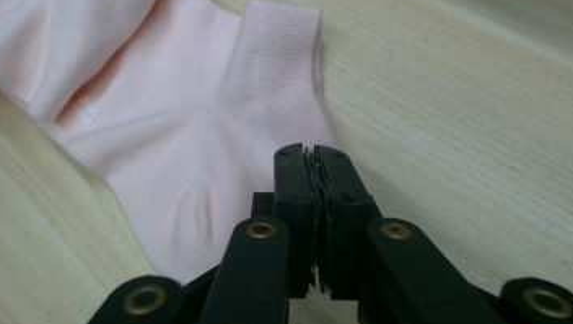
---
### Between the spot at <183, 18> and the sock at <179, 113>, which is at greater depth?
spot at <183, 18>

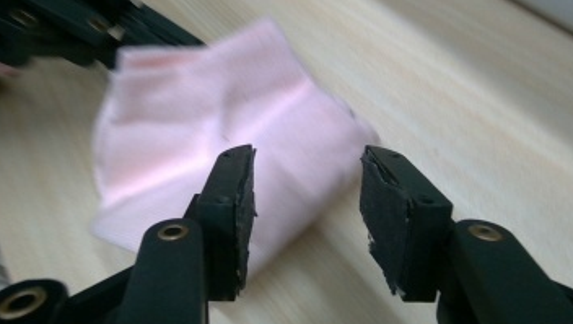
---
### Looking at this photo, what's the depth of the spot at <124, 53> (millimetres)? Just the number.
135

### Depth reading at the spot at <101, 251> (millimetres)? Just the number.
142

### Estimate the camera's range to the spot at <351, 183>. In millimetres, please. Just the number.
139

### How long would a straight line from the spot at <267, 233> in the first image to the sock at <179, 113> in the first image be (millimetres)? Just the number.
62

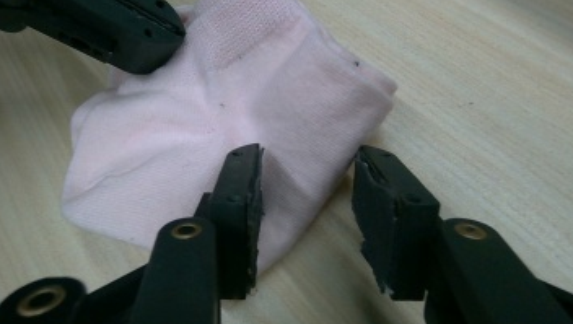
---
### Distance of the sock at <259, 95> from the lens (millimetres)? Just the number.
98

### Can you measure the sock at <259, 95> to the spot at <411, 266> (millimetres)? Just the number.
58

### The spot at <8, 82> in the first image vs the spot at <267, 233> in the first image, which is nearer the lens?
spot at <267, 233> in the first image

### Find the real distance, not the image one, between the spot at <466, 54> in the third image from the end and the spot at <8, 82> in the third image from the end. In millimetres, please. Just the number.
170

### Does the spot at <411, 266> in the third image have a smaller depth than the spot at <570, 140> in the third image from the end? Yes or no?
Yes.

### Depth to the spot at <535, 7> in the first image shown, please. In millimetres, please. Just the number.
125

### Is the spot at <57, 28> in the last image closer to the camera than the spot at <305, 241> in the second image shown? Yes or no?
Yes.

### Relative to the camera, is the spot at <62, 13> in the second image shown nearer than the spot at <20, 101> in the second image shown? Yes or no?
Yes.

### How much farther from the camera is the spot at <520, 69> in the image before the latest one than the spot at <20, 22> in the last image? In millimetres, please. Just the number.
53

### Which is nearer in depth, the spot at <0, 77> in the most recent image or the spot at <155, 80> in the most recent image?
spot at <155, 80> in the most recent image

